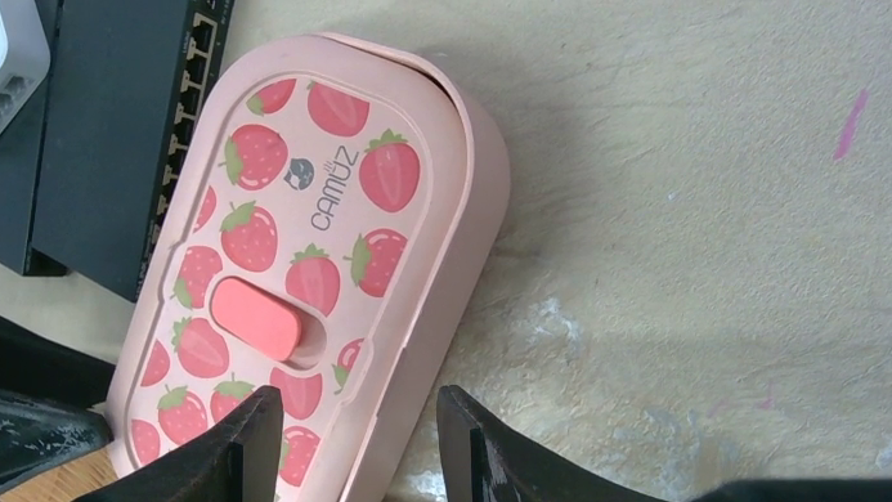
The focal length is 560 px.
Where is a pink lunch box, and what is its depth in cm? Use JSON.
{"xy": [339, 204], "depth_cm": 17.1}
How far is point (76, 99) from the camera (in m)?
0.290
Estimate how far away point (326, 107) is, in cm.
17.2
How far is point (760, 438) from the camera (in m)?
0.162
